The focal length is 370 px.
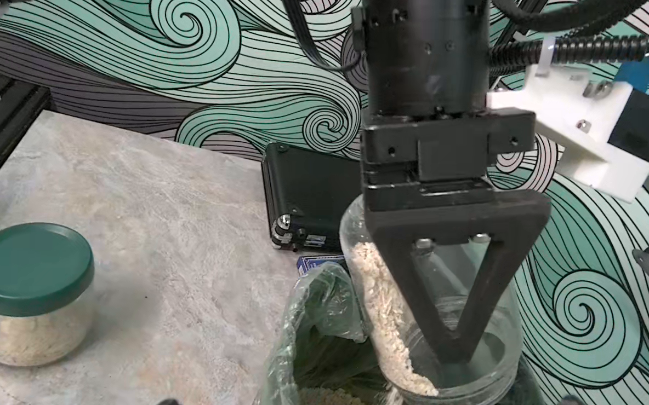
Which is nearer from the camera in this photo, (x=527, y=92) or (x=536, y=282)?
(x=527, y=92)

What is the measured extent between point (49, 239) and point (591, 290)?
638 mm

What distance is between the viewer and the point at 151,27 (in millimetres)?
619

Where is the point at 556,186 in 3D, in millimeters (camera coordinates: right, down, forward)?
(373, -23, 557)

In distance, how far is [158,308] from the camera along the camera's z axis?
0.47m

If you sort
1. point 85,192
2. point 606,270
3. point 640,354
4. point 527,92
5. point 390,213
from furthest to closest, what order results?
point 85,192 → point 606,270 → point 640,354 → point 527,92 → point 390,213

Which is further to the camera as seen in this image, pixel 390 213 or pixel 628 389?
pixel 628 389

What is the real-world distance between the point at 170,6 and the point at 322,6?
0.776 ft

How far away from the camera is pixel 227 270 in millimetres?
548

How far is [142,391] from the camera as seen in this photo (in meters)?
0.40

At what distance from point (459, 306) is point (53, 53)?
0.72 m

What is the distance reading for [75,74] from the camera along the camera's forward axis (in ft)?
2.14

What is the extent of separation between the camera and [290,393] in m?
0.20

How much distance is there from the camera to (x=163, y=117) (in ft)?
2.34

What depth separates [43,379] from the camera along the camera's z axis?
38.3 cm

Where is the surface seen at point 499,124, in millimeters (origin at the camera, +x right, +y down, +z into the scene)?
(64, -26, 128)

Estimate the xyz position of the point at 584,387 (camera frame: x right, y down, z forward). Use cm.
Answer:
(35.3, 23.4, 46.2)

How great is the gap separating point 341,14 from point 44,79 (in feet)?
1.63

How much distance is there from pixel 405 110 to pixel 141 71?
635 mm

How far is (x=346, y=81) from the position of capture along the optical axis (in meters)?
0.71

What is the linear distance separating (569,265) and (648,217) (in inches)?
4.69

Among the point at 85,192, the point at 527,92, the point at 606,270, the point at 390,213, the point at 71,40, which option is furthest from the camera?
the point at 71,40

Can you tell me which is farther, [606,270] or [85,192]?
[85,192]
